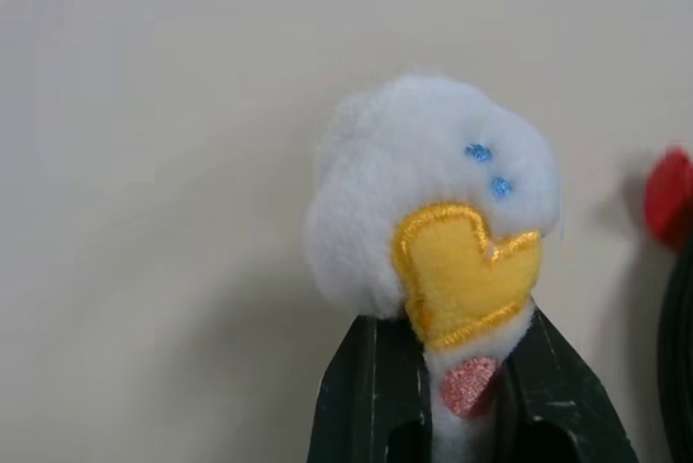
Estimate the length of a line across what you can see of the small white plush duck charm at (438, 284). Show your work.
Actual span ≈ 3.5 cm
Endpoints: (307, 248), (532, 311)
Span in pixels = √((532 − 307)² + (311 − 248)²) = 234 px
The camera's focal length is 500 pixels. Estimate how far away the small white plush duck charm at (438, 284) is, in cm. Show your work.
Distance = focal length × actual span / span in pixels = 500 × 3.5 / 234 = 7.5 cm
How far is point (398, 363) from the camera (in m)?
0.068
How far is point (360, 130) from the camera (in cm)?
7.6
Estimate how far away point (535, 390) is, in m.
0.065
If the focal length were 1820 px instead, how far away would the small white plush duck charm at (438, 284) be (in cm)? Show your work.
Distance = focal length × actual span / span in pixels = 1820 × 3.5 / 234 = 27.2 cm
